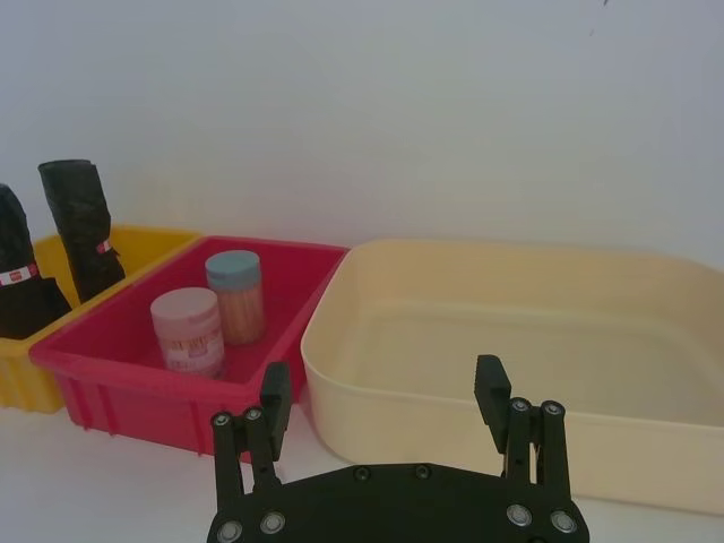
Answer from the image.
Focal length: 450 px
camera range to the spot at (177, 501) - 11.2 inches
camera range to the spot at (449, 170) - 19.2 inches
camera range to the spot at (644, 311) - 18.5 inches
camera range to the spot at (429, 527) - 3.9 inches
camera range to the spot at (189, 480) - 11.8 inches
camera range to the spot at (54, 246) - 19.8 inches
